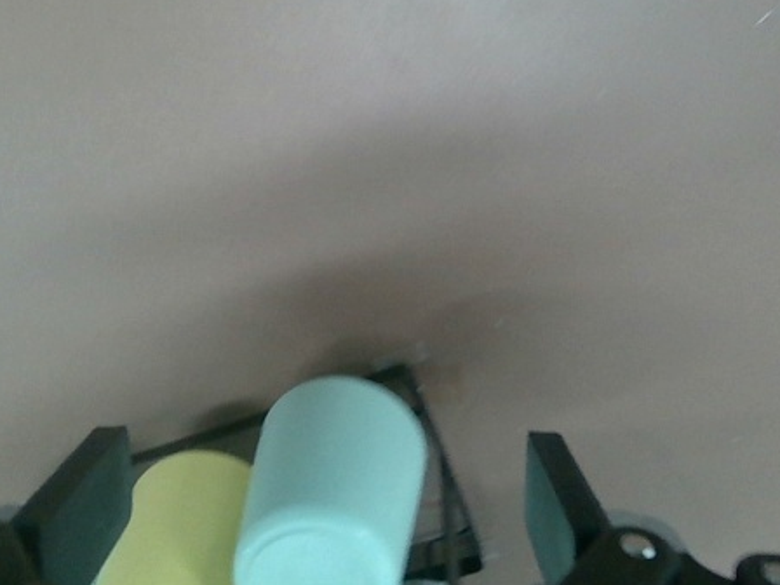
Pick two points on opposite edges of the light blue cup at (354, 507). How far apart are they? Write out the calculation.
Real size: about 6.3 cm
Opposite edges: (249, 485), (414, 520)
Apparent size = sqrt((414 - 249)^2 + (520 - 485)^2) = 169 px
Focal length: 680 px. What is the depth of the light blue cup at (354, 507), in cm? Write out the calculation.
Depth = focal length * real size / apparent size = 680 * 6.3 / 169 = 25.3 cm
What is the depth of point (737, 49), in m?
0.345
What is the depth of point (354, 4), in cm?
34.9
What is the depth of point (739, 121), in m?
0.351
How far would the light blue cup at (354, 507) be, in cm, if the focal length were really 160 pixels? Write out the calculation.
Depth = focal length * real size / apparent size = 160 * 6.3 / 169 = 6.0 cm
